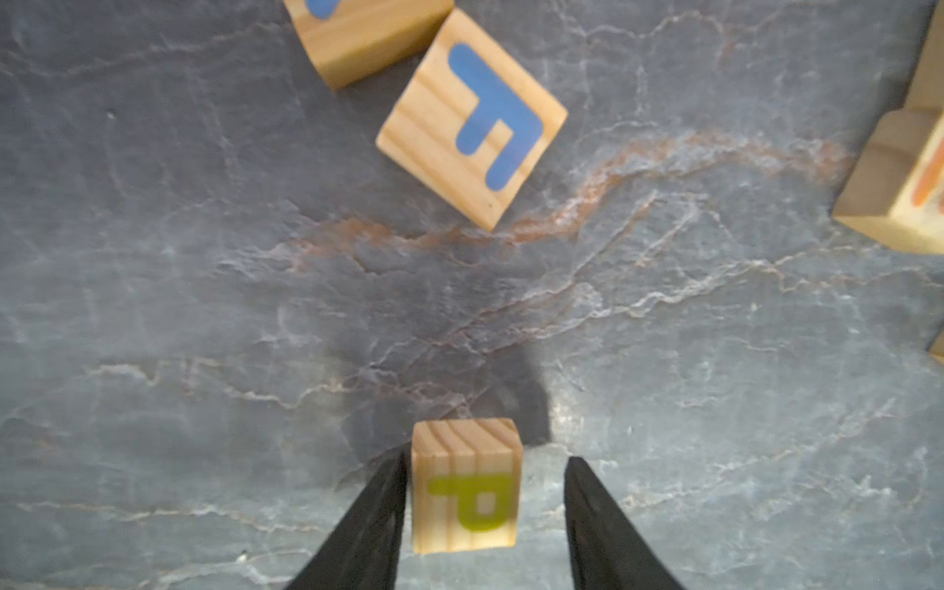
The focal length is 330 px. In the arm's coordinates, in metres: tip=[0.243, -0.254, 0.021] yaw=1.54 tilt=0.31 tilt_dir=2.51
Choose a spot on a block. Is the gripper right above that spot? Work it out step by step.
Block: pixel (473, 124)
Spot straight below the gripper: (474, 478)
Offset right in the picture ≈ -0.001 m
Offset up in the picture ≈ 0.087 m
Picture right, in the arm's axes = (cos(yaw), sin(yaw)) = (cos(1.54), sin(1.54)) = (0.031, 1.000)
Picture up, in the arm's axes = (-sin(yaw), cos(yaw)) = (-1.000, 0.031)
Move = offset right × picture right + offset up × picture up = -0.001 × (0.031, 1.000) + 0.087 × (-1.000, 0.031) = (-0.087, 0.002) m
New position = tip + move = (0.243, -0.254) + (-0.087, 0.002) = (0.156, -0.252) m
Length of the move = √((-0.087)² + 0.002²) = 0.087 m
Lined up (within 0.02 m)? 0.087 ≥ 0.02, so no
